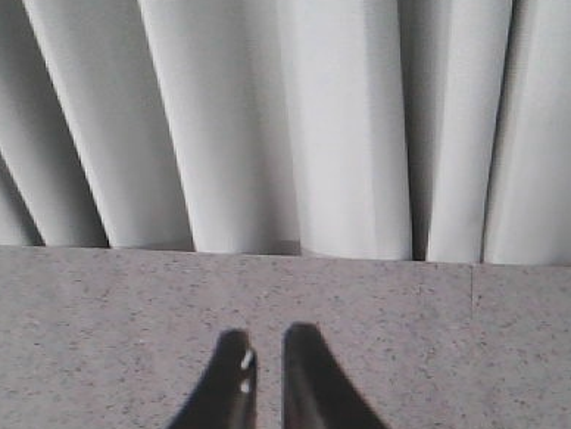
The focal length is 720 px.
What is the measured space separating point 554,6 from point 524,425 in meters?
0.255

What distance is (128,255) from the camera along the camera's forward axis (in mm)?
634

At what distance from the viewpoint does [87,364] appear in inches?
21.31

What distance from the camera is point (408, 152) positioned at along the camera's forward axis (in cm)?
57.1

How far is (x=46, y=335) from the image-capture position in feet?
1.871

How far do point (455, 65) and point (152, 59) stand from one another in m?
0.238

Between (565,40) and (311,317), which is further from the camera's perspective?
(311,317)

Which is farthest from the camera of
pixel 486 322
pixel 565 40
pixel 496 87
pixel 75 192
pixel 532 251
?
pixel 75 192

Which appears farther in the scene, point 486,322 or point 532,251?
point 532,251

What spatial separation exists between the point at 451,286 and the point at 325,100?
0.561ft

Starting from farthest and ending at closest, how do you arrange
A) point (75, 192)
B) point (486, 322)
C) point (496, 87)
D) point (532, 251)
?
point (75, 192), point (532, 251), point (486, 322), point (496, 87)

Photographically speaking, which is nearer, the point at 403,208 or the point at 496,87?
the point at 496,87

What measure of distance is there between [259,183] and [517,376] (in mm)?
250

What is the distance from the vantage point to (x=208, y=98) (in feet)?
1.776

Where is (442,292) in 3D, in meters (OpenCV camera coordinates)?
(0.118, 0.059, 0.555)

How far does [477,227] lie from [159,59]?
26.9cm

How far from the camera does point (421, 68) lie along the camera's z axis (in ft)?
1.694

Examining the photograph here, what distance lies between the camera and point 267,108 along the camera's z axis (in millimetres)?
571

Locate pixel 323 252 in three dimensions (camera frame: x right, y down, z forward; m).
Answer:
(0.032, 0.033, 0.627)

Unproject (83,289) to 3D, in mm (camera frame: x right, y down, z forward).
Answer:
(-170, 63, 607)

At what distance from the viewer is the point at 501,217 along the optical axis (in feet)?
1.785

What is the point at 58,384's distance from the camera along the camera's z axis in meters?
0.531

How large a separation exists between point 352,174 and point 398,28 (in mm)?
119
